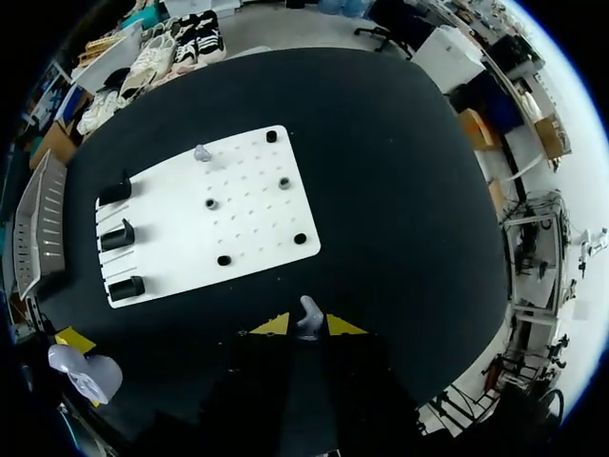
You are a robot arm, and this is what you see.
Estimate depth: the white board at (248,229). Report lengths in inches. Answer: 7.9 in
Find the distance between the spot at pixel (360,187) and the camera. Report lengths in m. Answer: 0.231 m
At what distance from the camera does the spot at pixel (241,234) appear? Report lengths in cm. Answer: 19.8 cm
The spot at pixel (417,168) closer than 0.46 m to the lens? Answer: yes
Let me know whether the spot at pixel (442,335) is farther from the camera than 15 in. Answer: no
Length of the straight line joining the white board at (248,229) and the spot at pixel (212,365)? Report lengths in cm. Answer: 17.3 cm
